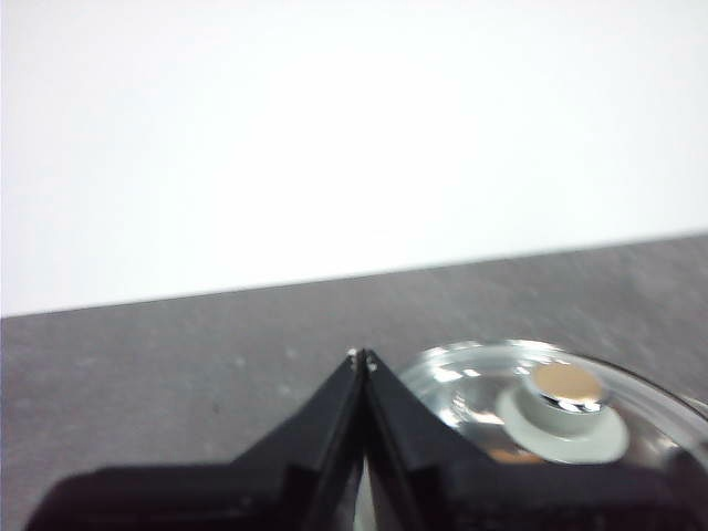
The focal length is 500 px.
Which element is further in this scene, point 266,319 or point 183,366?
point 266,319

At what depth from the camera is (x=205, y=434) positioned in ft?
1.690

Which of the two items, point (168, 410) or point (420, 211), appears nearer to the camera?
point (168, 410)

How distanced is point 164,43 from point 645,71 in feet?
2.498

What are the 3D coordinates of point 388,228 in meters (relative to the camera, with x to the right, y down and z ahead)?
(0.045, -0.064, 0.844)

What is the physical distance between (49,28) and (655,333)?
0.853m

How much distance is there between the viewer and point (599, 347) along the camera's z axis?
0.644 meters

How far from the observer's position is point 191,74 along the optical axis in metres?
0.665

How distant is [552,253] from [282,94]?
541mm

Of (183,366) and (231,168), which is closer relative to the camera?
(183,366)

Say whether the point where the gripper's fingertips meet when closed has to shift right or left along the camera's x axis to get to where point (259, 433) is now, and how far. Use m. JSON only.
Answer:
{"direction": "left", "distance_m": 0.105}

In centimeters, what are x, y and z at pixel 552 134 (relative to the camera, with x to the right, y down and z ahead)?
(32.3, -22.4, 85.7)

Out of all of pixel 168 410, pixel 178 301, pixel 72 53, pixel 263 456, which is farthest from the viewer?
pixel 178 301

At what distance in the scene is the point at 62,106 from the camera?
638 millimetres

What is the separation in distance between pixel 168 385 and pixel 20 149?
36.2cm

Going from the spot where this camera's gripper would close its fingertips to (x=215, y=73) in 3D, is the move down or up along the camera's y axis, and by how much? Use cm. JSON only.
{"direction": "up", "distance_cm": 28.4}

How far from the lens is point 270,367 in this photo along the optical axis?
24.12 inches

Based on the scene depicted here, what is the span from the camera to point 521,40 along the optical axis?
2.530ft

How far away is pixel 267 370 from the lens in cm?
61.0

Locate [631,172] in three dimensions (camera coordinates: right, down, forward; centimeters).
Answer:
(49.9, -17.5, 93.8)

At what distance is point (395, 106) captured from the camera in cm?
76.1

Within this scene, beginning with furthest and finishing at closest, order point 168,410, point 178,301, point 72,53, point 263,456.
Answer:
point 178,301 > point 72,53 > point 168,410 > point 263,456

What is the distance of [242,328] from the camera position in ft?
2.277

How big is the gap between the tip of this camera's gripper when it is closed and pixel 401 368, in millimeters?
263

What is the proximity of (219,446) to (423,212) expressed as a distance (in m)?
0.505

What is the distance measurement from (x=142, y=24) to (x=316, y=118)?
0.815 feet

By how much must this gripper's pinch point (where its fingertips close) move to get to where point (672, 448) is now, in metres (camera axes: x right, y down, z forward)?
(0.215, 0.100, 0.218)
